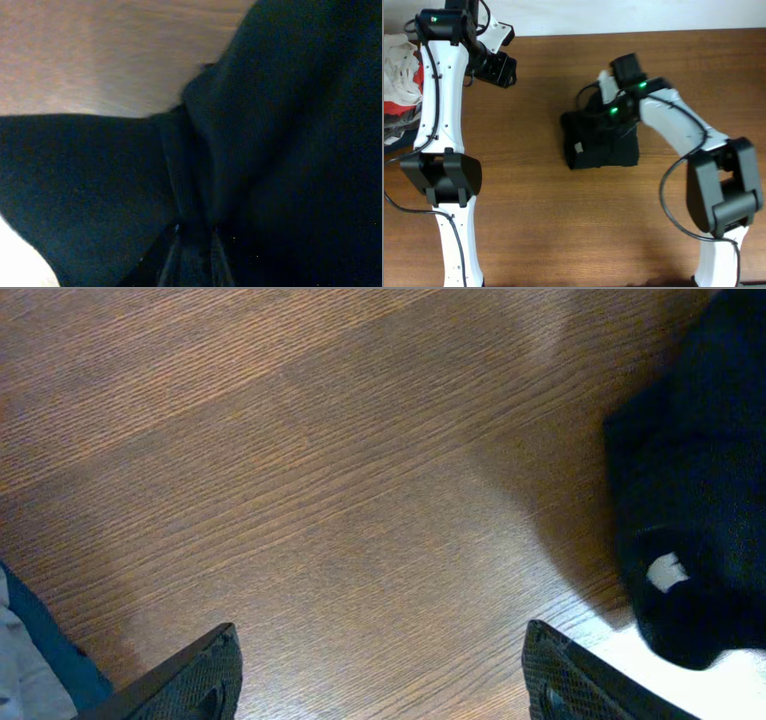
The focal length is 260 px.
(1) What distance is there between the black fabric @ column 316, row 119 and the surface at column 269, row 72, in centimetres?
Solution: 3.3 centimetres
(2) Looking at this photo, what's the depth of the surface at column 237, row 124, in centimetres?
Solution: 13.0 centimetres
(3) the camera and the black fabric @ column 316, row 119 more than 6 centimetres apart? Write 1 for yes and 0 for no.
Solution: 1
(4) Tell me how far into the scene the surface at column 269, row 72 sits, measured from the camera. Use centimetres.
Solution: 12.8 centimetres
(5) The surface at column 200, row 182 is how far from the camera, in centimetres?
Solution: 12.8 centimetres
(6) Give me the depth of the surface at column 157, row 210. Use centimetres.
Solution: 13.3 centimetres
